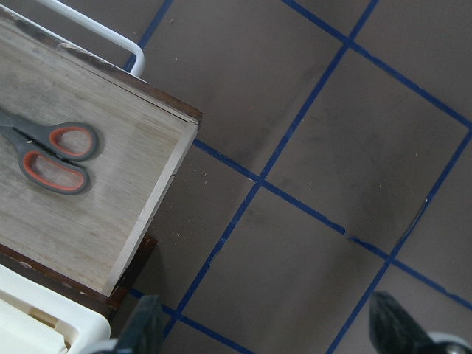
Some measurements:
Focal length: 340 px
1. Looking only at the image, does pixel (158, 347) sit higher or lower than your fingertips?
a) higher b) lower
b
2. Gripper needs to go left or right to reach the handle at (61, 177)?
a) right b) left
b
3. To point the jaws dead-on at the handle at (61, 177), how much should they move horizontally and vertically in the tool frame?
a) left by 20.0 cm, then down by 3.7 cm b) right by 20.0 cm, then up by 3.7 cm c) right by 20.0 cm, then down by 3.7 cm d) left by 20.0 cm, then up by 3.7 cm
d
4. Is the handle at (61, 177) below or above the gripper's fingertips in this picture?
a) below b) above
b
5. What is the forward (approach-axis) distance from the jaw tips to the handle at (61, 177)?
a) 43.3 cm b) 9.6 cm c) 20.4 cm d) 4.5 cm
c
